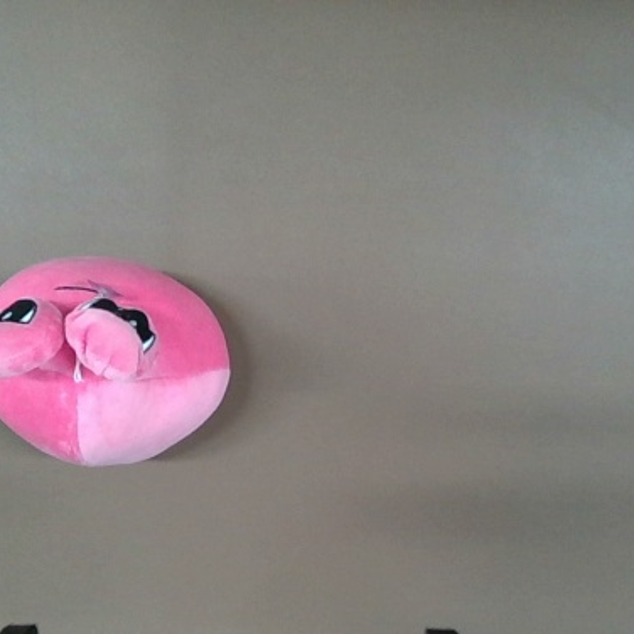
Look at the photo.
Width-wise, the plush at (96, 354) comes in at 157 mm.
